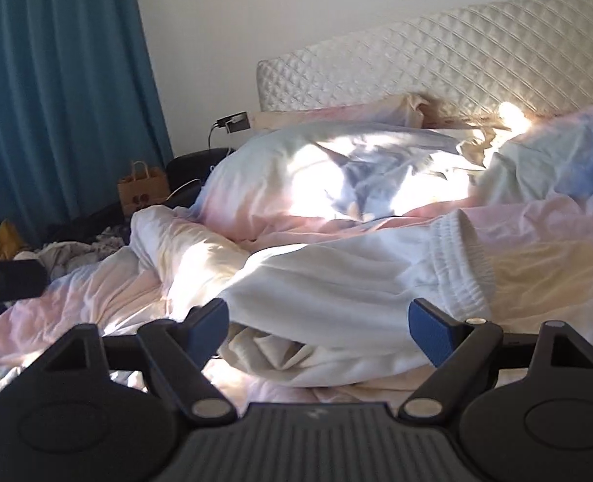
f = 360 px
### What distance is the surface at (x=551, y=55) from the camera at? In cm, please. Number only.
76.6

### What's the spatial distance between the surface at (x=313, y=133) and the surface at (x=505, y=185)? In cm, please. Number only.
44.4

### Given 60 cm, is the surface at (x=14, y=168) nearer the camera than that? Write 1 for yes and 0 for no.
0

